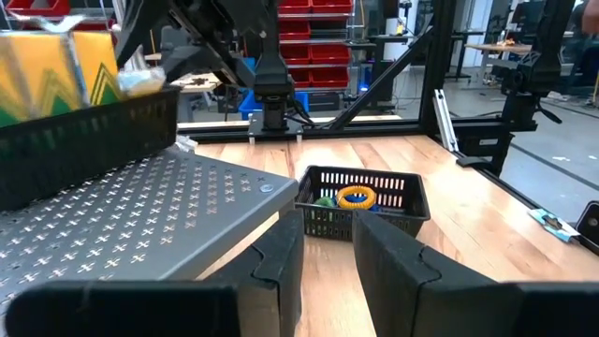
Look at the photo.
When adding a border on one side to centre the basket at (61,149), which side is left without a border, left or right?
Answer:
Right
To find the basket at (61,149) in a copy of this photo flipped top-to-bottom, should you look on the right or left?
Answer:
Left
